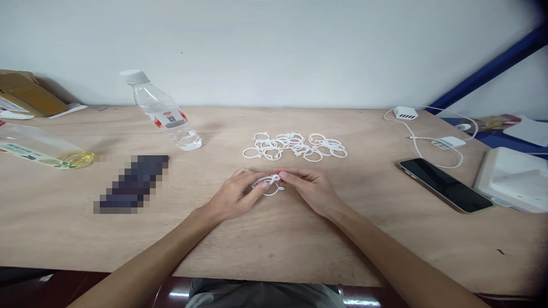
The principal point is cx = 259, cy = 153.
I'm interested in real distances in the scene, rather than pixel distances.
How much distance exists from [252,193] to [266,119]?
367 mm

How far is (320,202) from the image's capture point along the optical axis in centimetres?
19.8

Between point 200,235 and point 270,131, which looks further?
point 270,131

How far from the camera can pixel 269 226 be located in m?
0.233

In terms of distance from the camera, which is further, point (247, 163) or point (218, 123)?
point (218, 123)

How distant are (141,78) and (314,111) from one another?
51.9 centimetres

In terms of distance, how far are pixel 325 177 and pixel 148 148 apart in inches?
17.71

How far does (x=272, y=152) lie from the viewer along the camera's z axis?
0.360m

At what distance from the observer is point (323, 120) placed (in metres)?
0.467

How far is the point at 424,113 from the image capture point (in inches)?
20.12

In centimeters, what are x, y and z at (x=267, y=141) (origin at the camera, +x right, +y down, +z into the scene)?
(2.4, -4.4, 37.8)

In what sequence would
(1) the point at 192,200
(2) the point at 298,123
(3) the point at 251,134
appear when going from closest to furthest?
(1) the point at 192,200
(3) the point at 251,134
(2) the point at 298,123

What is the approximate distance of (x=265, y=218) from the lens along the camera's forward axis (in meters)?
0.241

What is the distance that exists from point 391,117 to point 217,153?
62.9 centimetres

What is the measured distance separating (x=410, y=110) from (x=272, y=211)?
2.227ft

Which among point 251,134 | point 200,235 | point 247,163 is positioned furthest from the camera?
point 251,134

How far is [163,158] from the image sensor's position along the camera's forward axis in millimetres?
345

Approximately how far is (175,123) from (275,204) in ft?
0.992

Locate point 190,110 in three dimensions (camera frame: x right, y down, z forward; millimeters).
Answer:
(-282, -229, 543)

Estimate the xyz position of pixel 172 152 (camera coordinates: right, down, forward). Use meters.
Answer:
(-0.237, -0.002, 0.363)

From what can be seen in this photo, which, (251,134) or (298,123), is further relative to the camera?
(298,123)

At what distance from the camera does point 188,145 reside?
1.244ft

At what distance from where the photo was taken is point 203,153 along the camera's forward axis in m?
0.361
